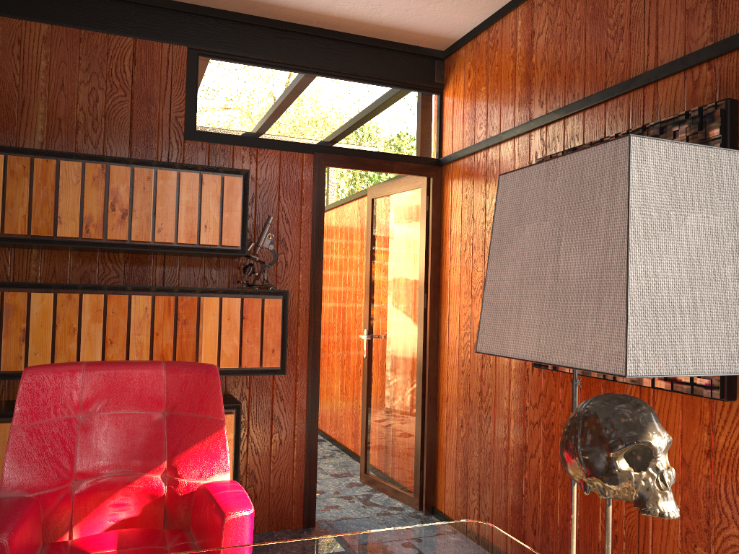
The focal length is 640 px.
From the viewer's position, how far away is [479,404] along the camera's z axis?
10.3 ft

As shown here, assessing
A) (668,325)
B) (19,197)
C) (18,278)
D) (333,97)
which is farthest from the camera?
(333,97)

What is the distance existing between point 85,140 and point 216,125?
0.61 m

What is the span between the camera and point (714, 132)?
1.85 meters

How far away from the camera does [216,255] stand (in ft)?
9.71

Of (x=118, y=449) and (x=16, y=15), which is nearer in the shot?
(x=118, y=449)

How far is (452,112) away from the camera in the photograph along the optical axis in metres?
3.51

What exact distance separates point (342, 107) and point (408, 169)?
488 millimetres

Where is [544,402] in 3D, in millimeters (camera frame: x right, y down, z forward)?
(727, 523, 2658)

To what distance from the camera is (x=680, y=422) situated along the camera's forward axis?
201 centimetres

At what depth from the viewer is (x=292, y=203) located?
3.28m

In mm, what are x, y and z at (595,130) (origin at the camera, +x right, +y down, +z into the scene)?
(858, -559, 2435)

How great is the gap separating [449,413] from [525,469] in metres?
0.70

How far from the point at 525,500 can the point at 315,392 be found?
1.15 meters

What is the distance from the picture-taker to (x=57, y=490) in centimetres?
178

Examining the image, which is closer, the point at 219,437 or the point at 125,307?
the point at 219,437

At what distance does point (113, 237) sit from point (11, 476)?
121 centimetres

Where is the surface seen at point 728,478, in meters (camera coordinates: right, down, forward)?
(1.04, 0.58, 1.85)

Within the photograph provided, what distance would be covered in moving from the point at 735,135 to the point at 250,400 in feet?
7.70

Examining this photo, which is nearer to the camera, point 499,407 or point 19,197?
point 19,197

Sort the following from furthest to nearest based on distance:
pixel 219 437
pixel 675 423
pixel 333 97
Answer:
pixel 333 97, pixel 675 423, pixel 219 437

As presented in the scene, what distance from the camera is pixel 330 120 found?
339cm

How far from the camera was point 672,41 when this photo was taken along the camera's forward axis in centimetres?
210
